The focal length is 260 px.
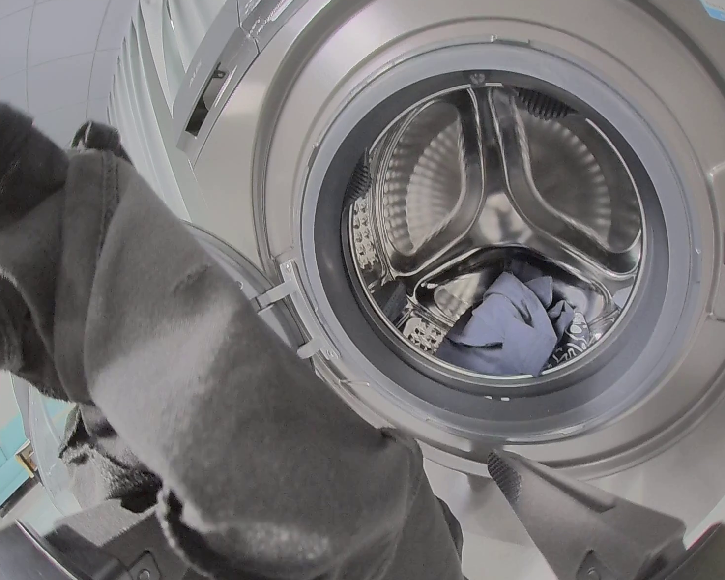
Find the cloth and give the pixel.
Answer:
(216, 419)

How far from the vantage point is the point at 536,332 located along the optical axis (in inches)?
10.40

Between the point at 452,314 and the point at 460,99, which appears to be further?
the point at 452,314

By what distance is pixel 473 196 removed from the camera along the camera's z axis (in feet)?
1.316

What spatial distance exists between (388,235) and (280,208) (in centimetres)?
32.7

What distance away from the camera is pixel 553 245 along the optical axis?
35.6 cm

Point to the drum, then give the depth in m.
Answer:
(501, 242), 0.404 m

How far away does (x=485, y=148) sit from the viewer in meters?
0.366

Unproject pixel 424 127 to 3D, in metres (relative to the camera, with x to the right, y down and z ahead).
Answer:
(0.112, -0.301, 0.425)

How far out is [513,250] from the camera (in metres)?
0.397

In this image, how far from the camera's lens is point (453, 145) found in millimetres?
405

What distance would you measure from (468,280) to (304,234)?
362 millimetres

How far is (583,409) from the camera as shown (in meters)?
0.150

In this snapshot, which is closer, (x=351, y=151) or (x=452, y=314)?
(x=351, y=151)

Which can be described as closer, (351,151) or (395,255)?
(351,151)

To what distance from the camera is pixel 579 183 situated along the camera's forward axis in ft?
1.027

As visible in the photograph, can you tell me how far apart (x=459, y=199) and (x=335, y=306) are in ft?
0.984

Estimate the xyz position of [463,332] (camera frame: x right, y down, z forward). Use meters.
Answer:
(0.168, 0.067, 0.403)

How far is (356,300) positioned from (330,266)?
62mm
